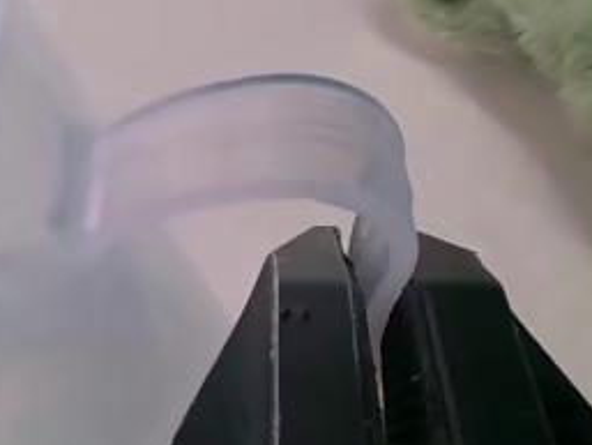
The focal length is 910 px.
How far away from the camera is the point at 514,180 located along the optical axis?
7.19 inches

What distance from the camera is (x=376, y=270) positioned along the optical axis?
8.0cm

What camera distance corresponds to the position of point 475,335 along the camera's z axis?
0.071 metres

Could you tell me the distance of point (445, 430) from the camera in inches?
2.55

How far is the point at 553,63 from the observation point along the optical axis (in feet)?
0.544

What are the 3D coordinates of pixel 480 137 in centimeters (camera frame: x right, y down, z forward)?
(3.8, -1.8, 19.3)

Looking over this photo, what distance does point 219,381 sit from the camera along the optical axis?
0.223 feet

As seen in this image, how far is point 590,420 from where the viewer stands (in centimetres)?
6.8

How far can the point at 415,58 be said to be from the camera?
214 millimetres

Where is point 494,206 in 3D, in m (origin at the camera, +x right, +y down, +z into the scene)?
(0.039, -0.003, 0.181)

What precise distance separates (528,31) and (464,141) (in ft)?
0.100

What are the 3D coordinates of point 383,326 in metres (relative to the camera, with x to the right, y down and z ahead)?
(0.007, 0.009, 0.078)

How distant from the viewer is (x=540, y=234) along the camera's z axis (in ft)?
0.568
